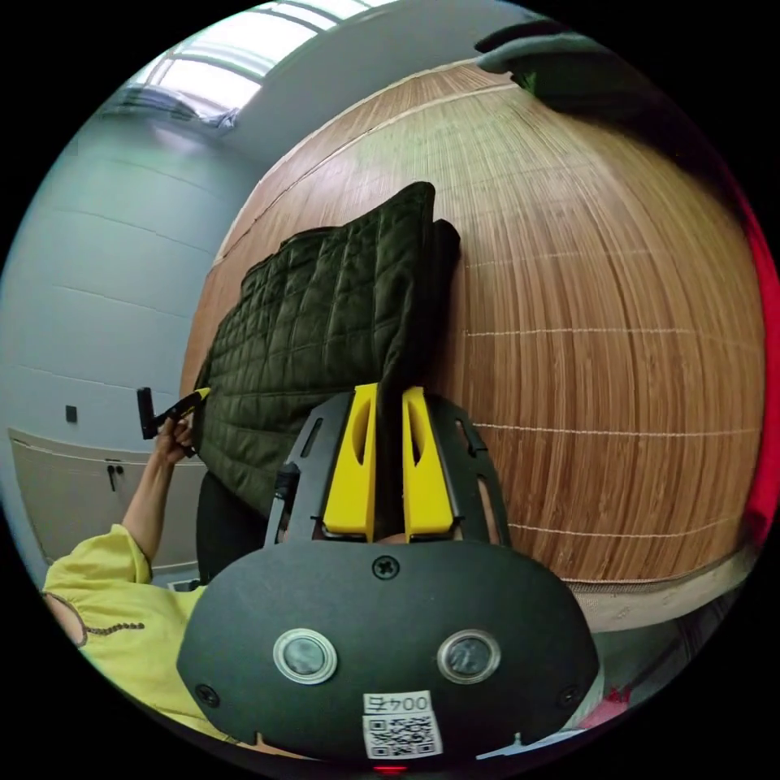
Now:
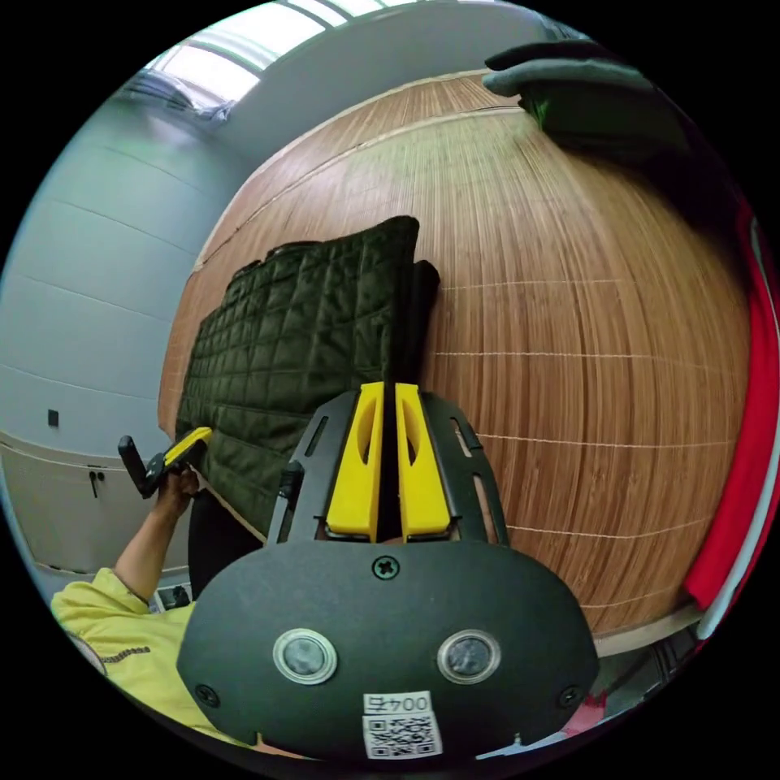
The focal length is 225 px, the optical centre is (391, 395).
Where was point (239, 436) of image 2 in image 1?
[254, 426]
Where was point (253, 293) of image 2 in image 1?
[269, 282]
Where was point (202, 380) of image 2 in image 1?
[219, 377]
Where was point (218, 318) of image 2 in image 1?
[235, 315]
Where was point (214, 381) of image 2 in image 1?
[230, 376]
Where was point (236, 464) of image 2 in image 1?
[251, 456]
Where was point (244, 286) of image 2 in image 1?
[260, 278]
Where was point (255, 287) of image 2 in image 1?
[270, 275]
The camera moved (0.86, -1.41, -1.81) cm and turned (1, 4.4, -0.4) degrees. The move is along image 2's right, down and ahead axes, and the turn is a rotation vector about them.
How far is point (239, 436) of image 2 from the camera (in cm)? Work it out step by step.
In image 1: (254, 426)
Lens distortion: too large to triangulate
Depth ≈ 31.1 cm
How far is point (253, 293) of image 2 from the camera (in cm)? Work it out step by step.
In image 1: (269, 282)
Lens distortion: too large to triangulate
Depth ≈ 36.8 cm
